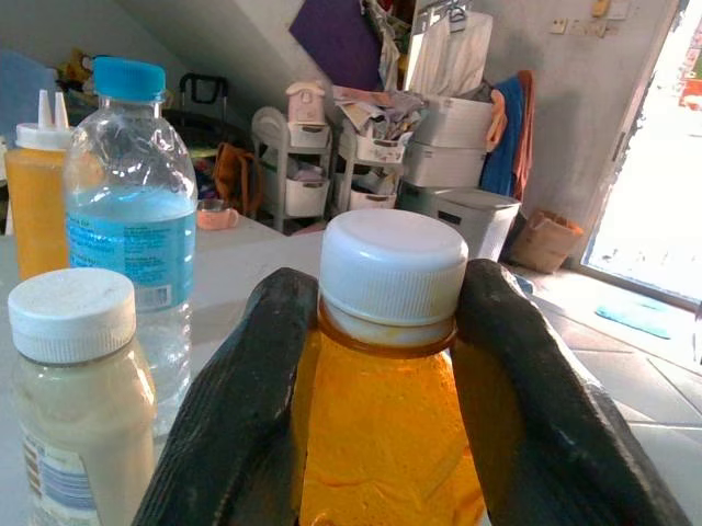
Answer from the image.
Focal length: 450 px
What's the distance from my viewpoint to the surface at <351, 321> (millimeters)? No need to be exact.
81 millimetres.
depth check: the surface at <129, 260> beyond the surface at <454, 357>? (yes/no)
Yes.
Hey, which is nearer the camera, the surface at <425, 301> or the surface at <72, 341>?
The surface at <425, 301>.
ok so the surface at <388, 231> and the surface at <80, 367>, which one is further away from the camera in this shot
The surface at <80, 367>.
